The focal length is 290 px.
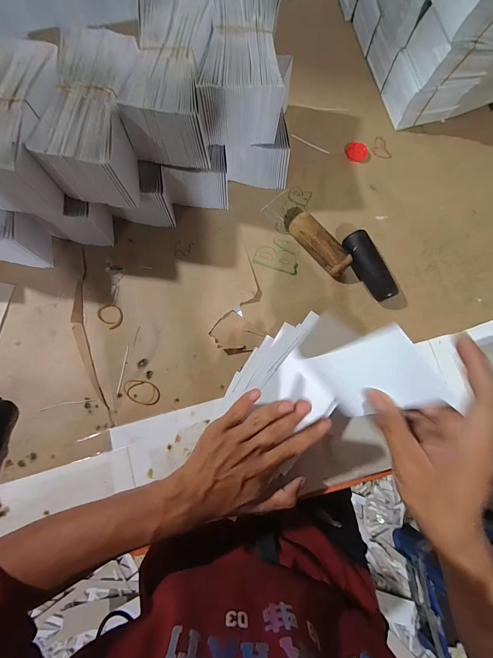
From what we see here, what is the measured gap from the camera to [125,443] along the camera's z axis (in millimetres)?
372

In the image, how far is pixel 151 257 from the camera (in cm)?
43.3

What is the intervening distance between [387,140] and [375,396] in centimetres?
45.6

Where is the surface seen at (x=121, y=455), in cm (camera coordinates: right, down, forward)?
(-15.8, 16.0, 36.8)

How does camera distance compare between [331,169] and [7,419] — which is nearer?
[7,419]

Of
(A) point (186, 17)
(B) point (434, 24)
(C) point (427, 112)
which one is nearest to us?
(A) point (186, 17)

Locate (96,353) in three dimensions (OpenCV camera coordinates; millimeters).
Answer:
(-204, 34, 398)

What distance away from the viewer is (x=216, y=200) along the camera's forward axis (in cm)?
44.1

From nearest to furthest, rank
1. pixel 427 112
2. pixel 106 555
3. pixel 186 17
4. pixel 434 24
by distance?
pixel 106 555 < pixel 186 17 < pixel 434 24 < pixel 427 112

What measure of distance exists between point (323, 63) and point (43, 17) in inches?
19.19

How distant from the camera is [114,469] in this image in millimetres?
363

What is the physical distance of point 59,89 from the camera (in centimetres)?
31.0

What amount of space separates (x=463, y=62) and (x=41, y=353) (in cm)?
70.5

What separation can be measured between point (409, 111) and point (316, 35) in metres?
0.235

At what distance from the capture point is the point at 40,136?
0.973ft

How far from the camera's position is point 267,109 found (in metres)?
0.344

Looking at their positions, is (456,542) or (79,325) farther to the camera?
(79,325)

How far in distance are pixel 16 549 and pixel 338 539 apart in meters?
0.396

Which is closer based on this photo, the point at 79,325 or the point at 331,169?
the point at 79,325

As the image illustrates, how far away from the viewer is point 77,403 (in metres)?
0.378

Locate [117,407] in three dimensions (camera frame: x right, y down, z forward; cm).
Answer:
(-16.9, 10.3, 38.3)

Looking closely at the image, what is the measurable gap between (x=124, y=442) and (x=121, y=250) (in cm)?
27.3

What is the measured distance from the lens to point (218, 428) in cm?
32.2
